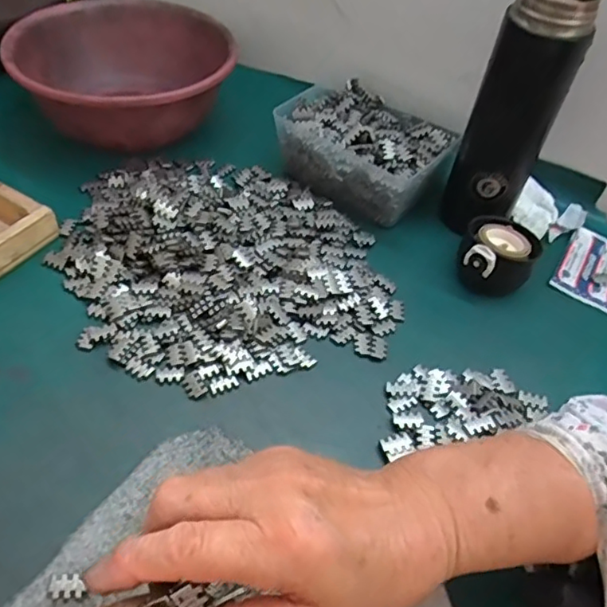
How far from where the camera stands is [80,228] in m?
0.501

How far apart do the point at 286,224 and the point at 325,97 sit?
6.22 inches

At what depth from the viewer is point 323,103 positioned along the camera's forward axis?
0.582m

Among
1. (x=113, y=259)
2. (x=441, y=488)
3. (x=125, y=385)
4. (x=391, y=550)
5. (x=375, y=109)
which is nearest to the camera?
(x=391, y=550)

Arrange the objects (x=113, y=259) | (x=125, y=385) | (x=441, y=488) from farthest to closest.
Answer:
(x=113, y=259)
(x=125, y=385)
(x=441, y=488)

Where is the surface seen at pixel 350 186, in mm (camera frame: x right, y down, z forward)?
(43, -107, 541)

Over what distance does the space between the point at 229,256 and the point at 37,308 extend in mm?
153

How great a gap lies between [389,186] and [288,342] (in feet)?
0.559

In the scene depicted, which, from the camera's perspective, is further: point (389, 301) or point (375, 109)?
point (375, 109)

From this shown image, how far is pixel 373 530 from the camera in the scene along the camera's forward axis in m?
0.245

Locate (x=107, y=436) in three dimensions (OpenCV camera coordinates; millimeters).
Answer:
(-127, 86, 381)

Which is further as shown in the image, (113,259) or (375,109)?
(375,109)

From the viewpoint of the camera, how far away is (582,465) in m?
0.274

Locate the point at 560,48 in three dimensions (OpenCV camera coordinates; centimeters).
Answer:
(18.0, -17.9, 41.2)

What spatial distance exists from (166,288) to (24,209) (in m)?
0.142

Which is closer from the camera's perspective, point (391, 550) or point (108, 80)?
point (391, 550)

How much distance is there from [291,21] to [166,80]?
0.158m

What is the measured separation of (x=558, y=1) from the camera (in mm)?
400

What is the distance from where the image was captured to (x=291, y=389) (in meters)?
0.418

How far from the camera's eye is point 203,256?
0.480 metres

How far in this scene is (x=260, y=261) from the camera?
0.487m

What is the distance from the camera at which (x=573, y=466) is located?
0.898ft

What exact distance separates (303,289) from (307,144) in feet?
0.512
